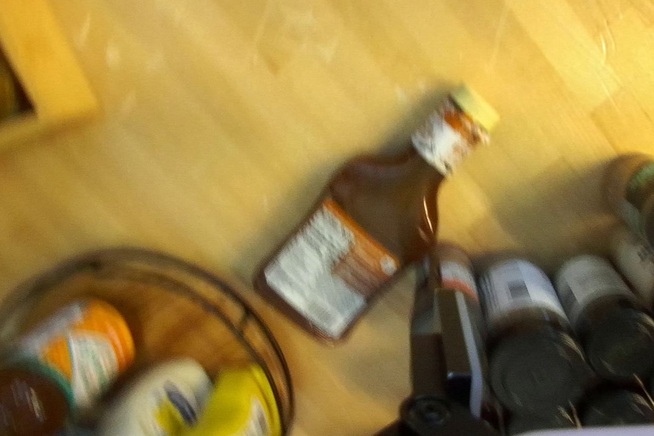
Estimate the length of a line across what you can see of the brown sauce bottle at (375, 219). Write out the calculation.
Real size ≈ 19.0 cm
Edge pixels: (294, 321), (477, 95)
Size in pixels = √((477 − 294)² + (321 − 95)²) = 291 px
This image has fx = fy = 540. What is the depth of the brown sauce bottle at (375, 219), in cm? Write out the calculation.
Depth = focal length × real size ÷ size in pixels = 540 × 19.0 ÷ 291 = 35.3 cm
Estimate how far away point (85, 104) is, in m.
0.374
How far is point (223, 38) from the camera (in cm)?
36.4
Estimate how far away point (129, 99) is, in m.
0.385
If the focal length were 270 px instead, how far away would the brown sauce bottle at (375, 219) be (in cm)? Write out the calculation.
Depth = focal length × real size ÷ size in pixels = 270 × 19.0 ÷ 291 = 17.6 cm
